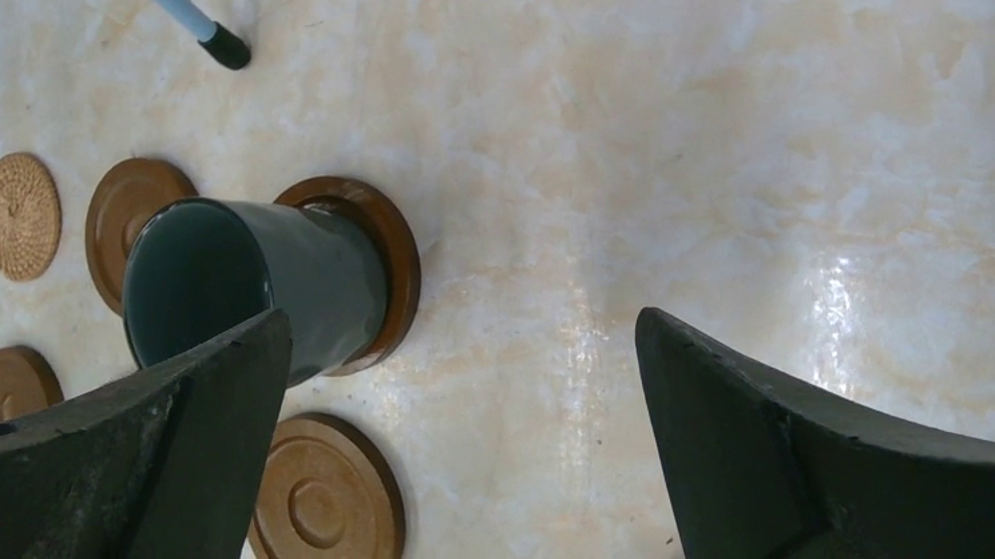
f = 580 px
Measured from the fingertips, the grey-green cup seen at (321, 272) is 4.6 inches away.
